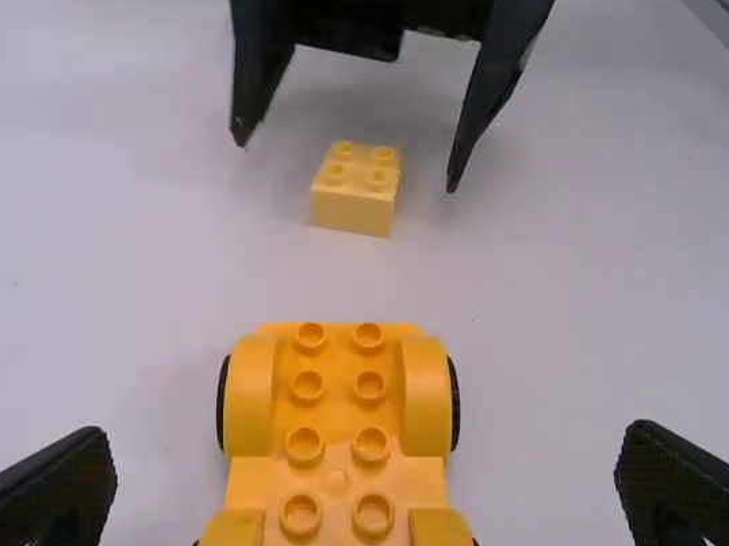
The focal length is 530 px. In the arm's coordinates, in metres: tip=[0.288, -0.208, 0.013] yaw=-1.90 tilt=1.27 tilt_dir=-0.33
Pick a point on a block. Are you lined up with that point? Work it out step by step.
Block: pixel (356, 191)
Going straight down, the gripper lands at: (369, 518)
Gap right in the image ≈ -0.004 m
Gap up in the image ≈ 0.121 m
Image right, in the arm's axes = (cos(yaw), sin(yaw)) = (cos(-1.90), sin(-1.90)) = (-0.323, -0.946)
Image up, in the arm's axes = (-sin(yaw), cos(yaw)) = (0.946, -0.323)
Move = gap right × image right + gap up × image up = -0.004 × (-0.323, -0.946) + 0.121 × (0.946, -0.323) = (0.116, -0.035) m
Target = tip + move = (0.288, -0.208) + (0.116, -0.035) = (0.404, -0.243) m
Length of the move = √(0.116² + (-0.035)²) = 0.121 m
Lined up (within 0.02 m)? 0.121 ≥ 0.02, so no
